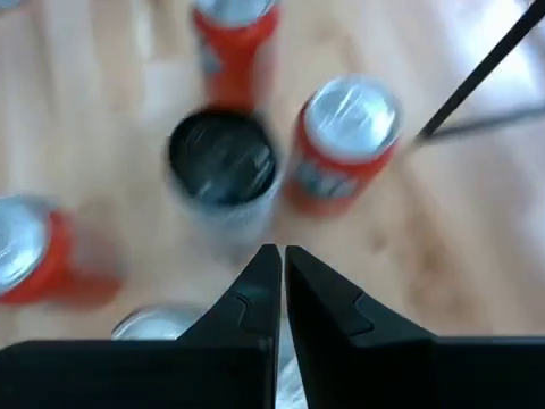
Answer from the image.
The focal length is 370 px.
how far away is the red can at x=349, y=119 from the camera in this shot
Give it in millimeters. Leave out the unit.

219

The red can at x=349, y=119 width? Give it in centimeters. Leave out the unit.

6

